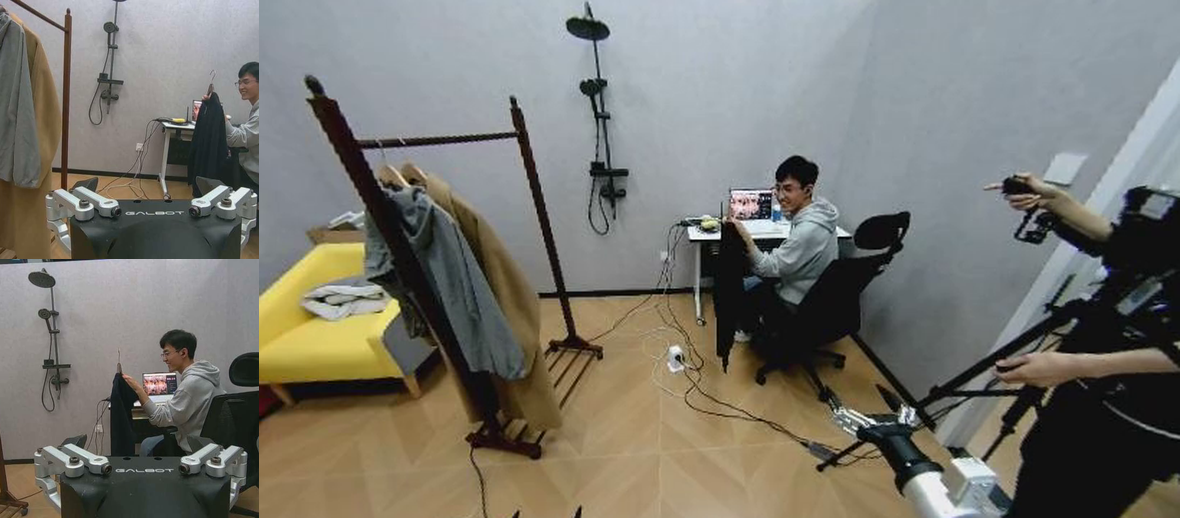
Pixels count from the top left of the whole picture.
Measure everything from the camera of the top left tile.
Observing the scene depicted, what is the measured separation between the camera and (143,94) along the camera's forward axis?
2.411 m

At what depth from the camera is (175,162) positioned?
231.7cm

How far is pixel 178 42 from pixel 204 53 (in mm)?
311

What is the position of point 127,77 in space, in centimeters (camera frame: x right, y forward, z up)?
(-2.0, 237.9, 57.8)

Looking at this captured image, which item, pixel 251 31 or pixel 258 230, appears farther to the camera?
pixel 251 31

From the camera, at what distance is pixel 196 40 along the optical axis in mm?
2314

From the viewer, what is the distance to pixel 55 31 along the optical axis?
228.1 cm

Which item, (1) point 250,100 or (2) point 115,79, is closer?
(1) point 250,100

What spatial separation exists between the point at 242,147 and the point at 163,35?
1.489 metres

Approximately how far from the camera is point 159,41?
231.5 cm

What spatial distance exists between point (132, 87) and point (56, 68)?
33.57 inches

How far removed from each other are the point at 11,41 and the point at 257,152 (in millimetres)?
1551

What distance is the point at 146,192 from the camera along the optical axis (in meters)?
2.220

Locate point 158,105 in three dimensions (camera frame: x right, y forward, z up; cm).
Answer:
(33.7, 243.3, 27.4)

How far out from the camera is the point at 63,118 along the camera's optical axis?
1611mm

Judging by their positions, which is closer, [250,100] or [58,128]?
[58,128]

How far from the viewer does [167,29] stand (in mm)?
2294
